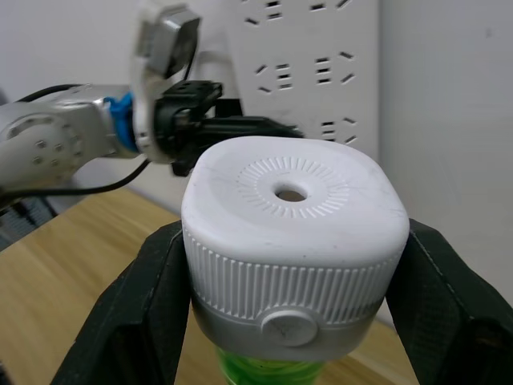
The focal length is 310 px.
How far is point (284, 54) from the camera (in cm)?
20.4
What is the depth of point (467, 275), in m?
0.065
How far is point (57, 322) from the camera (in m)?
0.424
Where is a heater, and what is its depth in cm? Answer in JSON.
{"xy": [292, 216], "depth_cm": 7.2}
